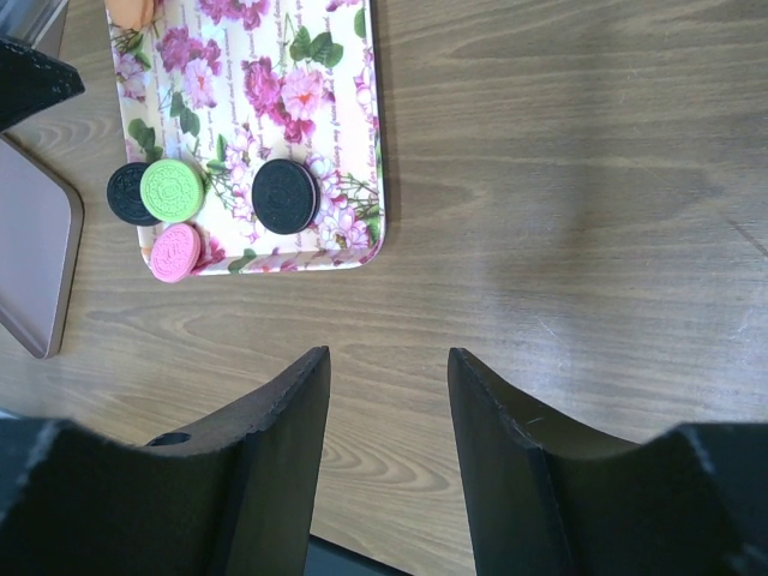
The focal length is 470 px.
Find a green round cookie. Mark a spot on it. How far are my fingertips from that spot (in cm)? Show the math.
Where the fingertips would meet: at (385, 344), depth ≈ 14.9 cm
Green round cookie: at (172, 186), depth ≈ 32.7 cm
Ahead = object depth - fingertip depth = 32.7 - 14.9 = 17.8 cm
Right of the fingertips ≈ -15.1 cm
Down from the fingertips ≈ -9.0 cm
Distance = √(ahead² + right² + down²) = √(17.8² + (-15.1)² + (-9.0)²) = 25.0 cm
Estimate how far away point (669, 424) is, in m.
0.221
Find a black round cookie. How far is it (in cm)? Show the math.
Pixel: (286, 201)
Opposite edges: (285, 160), (285, 234)
Span in pixels = 234 - 160 = 74 px
True span ≈ 4.5 cm
Distance from the camera = focal length · true span / span in pixels = 470 · 4.5 / 74 = 28.6 cm
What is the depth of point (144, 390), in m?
0.411
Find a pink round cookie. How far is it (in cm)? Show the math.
Pixel: (177, 246)
Opposite edges: (161, 280), (189, 225)
Span in pixels = √((189 - 161)² + (280 - 225)²) = 62 px
True span ≈ 4.4 cm
Distance from the camera = focal length · true span / span in pixels = 470 · 4.4 / 62 = 33.4 cm
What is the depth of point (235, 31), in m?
0.298
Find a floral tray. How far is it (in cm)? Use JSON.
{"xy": [233, 84], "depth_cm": 30.5}
